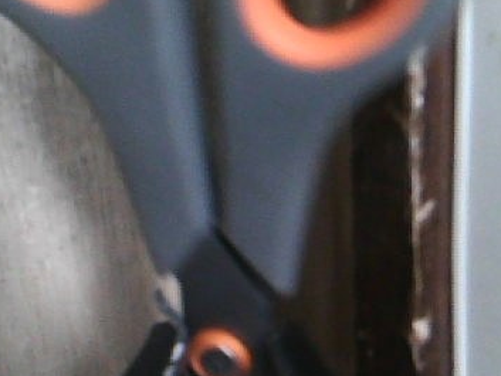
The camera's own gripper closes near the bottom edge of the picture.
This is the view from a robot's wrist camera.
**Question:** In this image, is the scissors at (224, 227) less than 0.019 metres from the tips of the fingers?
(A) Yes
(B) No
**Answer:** B

